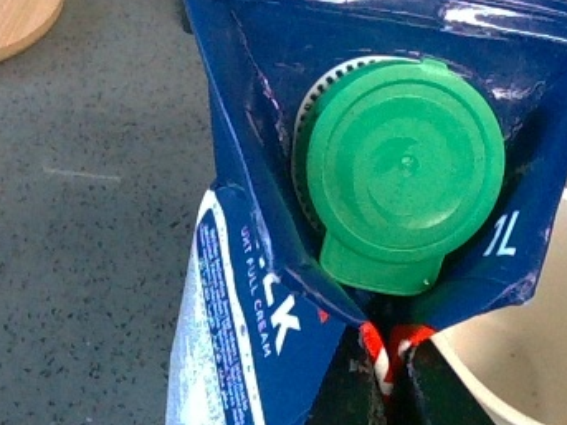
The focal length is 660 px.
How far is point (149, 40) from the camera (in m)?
0.365
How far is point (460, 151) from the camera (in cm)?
9.4
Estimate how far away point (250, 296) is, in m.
0.124
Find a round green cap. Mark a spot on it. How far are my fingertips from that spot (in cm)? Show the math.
Where the fingertips would meet: at (367, 325), depth: about 10.2 cm
Round green cap: at (405, 139), depth: about 9.3 cm
Forward = object depth - fingertip depth = 9.3 - 10.2 = -0.9 cm
Right of the fingertips: about 0.5 cm
Down from the fingertips: about -2.8 cm
Distance = sqrt(forward^2 + right^2 + down^2) = sqrt((-0.9)^2 + 0.5^2 + (-2.8)^2) = 3.0 cm
